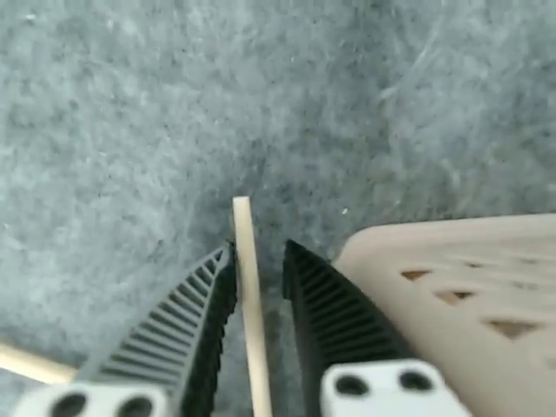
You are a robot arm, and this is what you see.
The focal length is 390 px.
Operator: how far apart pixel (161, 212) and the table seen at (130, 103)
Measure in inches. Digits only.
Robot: 1.4
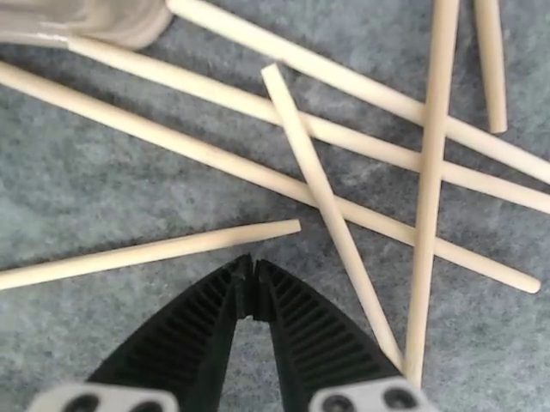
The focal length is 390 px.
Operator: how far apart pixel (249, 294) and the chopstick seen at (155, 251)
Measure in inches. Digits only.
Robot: 1.2
